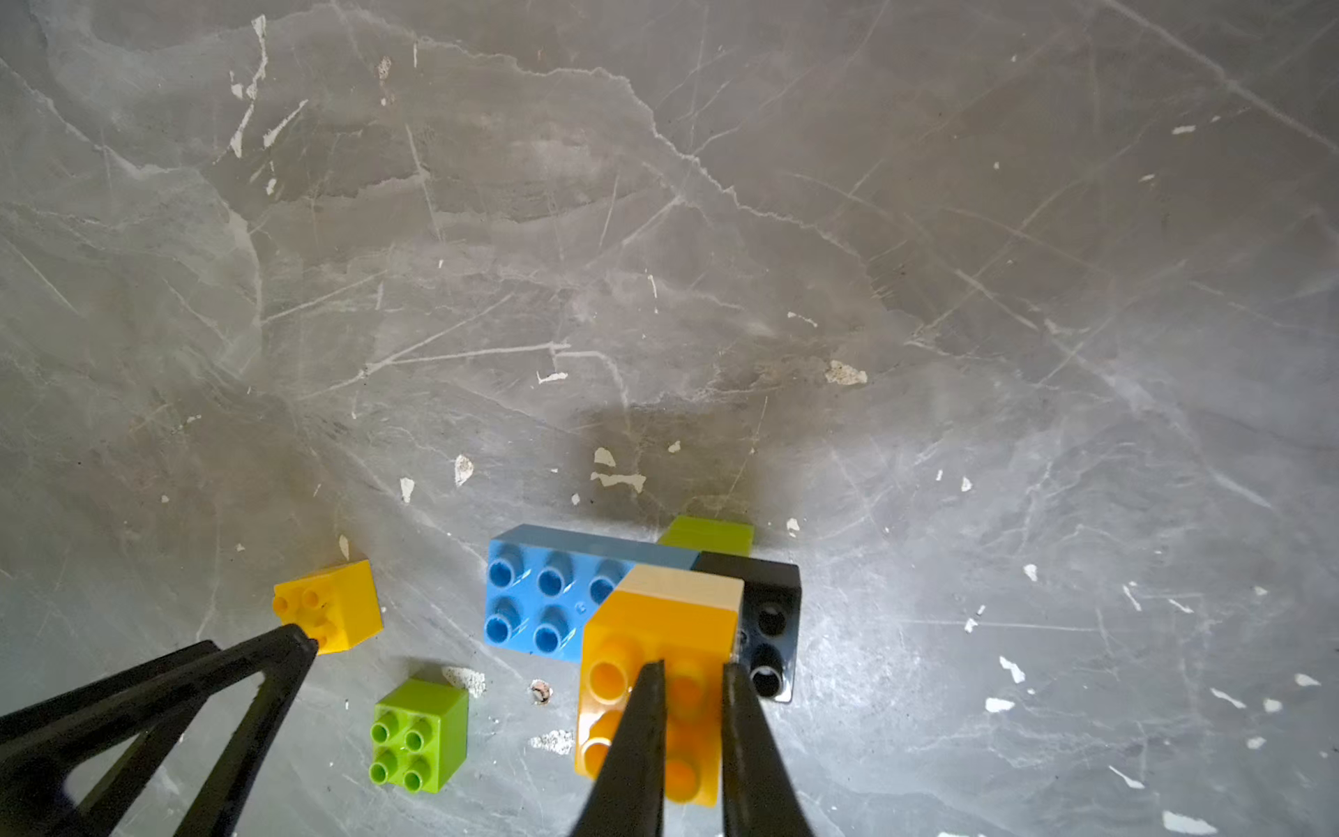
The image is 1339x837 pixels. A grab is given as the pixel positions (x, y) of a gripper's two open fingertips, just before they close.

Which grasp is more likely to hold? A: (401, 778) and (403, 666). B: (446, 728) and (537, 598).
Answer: A

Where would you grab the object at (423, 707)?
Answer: [[371, 721], [485, 739]]

